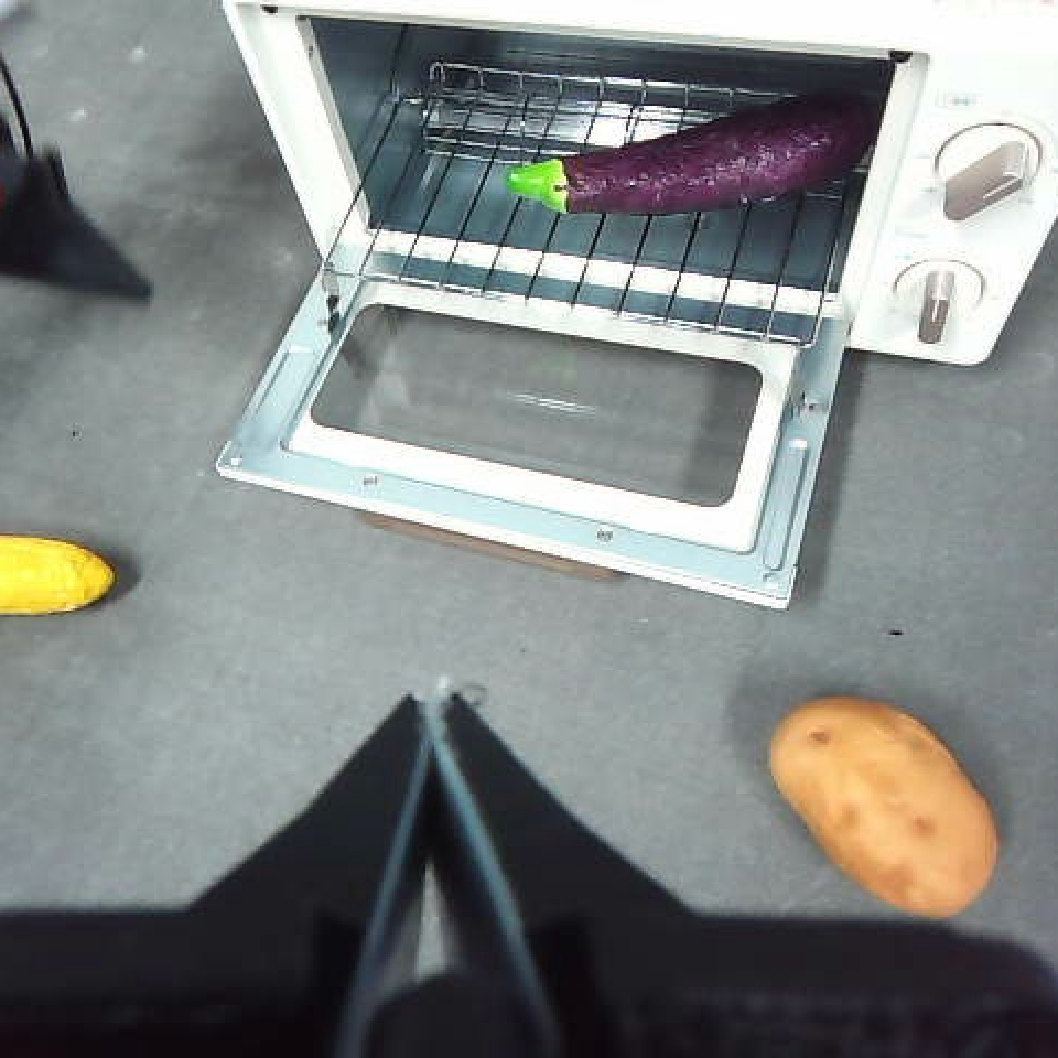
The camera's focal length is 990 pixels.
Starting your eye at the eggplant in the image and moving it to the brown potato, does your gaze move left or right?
right

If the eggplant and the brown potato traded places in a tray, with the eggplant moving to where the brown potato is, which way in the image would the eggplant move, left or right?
right

